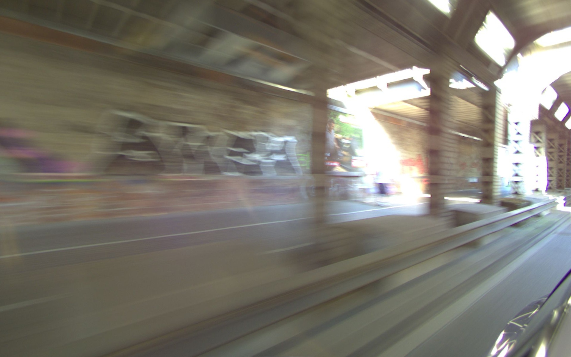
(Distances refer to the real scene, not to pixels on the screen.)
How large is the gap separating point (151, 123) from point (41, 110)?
2.32 meters

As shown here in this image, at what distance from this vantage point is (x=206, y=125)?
356 inches

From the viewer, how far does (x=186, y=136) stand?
28.3ft

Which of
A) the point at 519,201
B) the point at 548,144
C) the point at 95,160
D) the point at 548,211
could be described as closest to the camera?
the point at 95,160

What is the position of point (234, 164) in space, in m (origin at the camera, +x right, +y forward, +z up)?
(-1.56, 9.71, 0.33)

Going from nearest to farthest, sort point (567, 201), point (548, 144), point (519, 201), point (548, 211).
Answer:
point (519, 201) < point (548, 211) < point (548, 144) < point (567, 201)

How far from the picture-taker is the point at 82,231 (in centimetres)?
590

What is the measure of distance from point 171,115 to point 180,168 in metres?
1.47

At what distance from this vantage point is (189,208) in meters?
8.56

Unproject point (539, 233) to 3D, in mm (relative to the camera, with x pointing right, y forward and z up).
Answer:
(6163, 7047, -1338)

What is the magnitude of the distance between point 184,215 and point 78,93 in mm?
3756

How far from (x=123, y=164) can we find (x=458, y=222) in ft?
25.8

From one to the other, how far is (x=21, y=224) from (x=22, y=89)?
2.75 m

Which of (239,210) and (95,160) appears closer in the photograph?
(95,160)

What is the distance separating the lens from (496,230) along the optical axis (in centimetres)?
614

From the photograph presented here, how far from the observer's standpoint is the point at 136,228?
21.0 feet

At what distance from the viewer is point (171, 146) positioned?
834 cm

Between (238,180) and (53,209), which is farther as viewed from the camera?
(238,180)

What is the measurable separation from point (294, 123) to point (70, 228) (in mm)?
7767

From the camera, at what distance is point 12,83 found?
6.16m

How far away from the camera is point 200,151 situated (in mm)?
8922

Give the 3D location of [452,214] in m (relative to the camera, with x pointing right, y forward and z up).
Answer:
(3.21, 5.56, -0.71)

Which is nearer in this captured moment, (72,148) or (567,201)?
(72,148)
